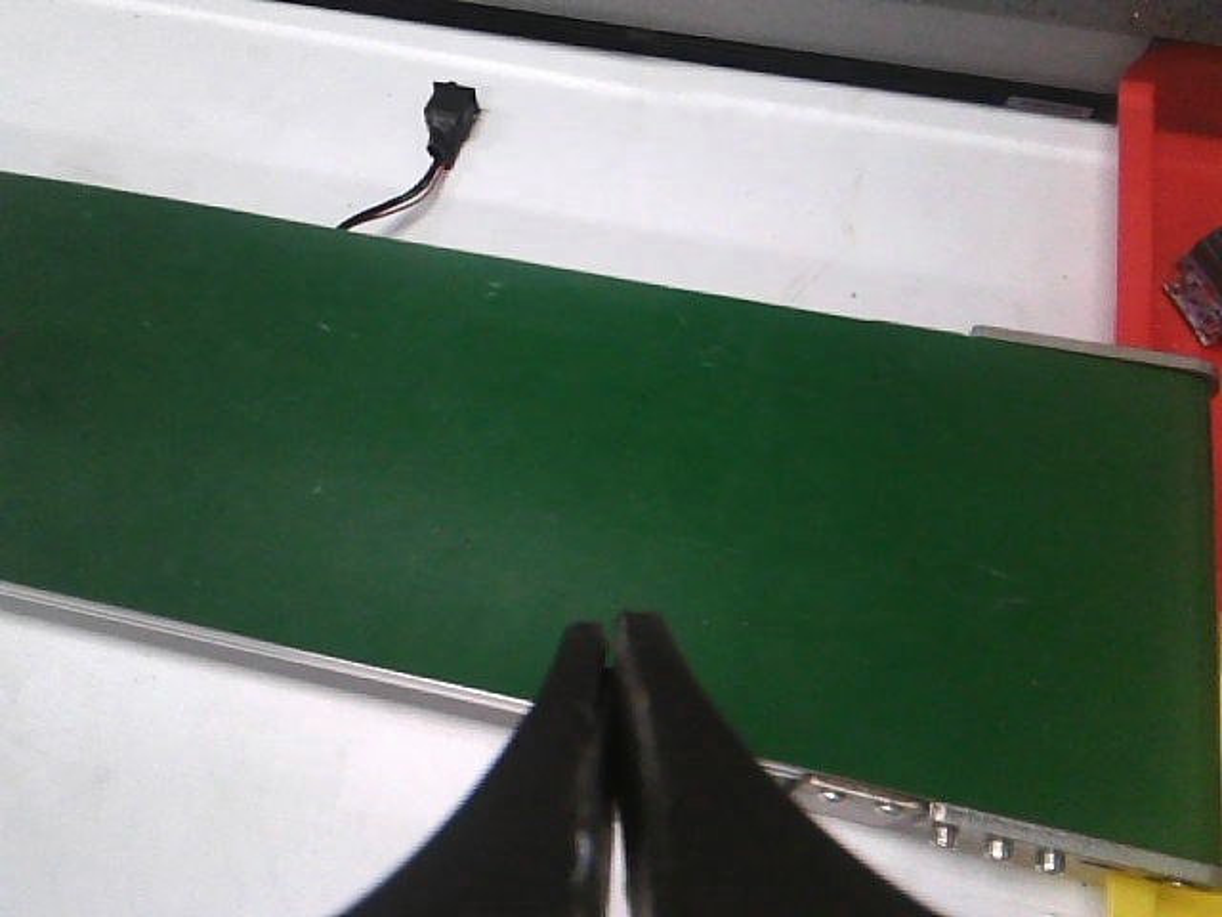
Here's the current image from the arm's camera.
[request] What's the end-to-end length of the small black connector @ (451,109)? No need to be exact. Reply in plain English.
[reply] around 4 cm
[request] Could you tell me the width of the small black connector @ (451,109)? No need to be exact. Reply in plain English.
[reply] Around 2 cm, I'd say.
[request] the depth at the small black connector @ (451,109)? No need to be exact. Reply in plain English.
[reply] The depth is 44 cm.
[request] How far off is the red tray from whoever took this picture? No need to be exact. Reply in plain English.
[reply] That's 41 cm.
